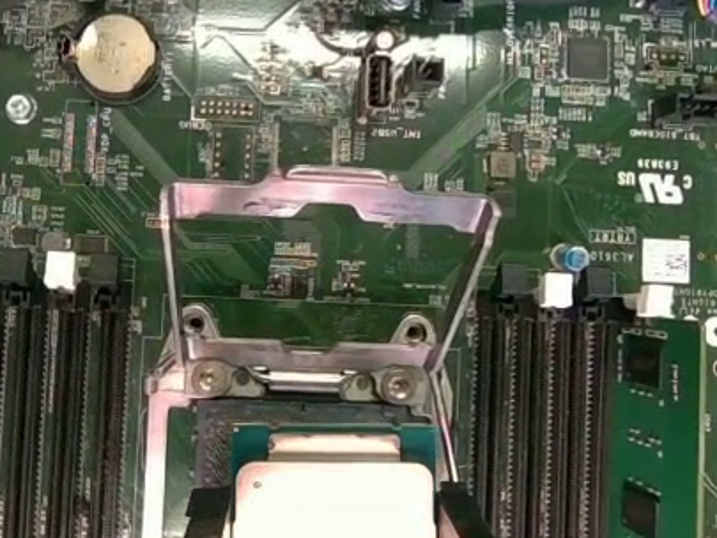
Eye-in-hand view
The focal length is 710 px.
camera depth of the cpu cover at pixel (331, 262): 17.9 centimeters
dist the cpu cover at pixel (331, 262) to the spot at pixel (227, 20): 6.8 centimeters
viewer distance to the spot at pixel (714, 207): 19.4 centimeters
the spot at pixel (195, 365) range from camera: 16.8 centimeters
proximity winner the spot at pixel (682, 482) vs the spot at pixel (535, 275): The spot at pixel (682, 482)
